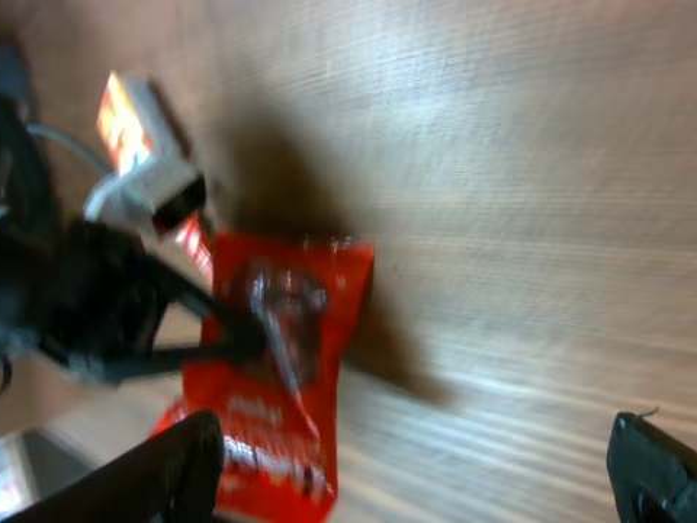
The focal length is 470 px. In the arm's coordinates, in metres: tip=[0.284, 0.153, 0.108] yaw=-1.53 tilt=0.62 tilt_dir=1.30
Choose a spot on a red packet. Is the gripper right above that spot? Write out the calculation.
Red packet: pixel (292, 282)
Spot straight below the gripper: (584, 286)
Offset right in the picture: about -0.151 m
Offset up in the picture: about -0.018 m
Picture right, in the arm's axes = (cos(yaw), sin(yaw)) = (cos(-1.53), sin(-1.53)) = (0.041, -0.999)
Picture up, in the arm's axes = (-sin(yaw), cos(yaw)) = (0.999, 0.041)
Move = offset right * picture right + offset up * picture up = -0.151 * (0.041, -0.999) + (-0.018) * (0.999, 0.041) = (-0.024, 0.150) m
Goal = tip + move = (0.284, 0.153) + (-0.024, 0.150) = (0.260, 0.303) m
Length of the move = sqrt((-0.024)^2 + 0.150^2) = 0.152 m
Lined up (within 0.02 m)? 0.152 >= 0.02, so no
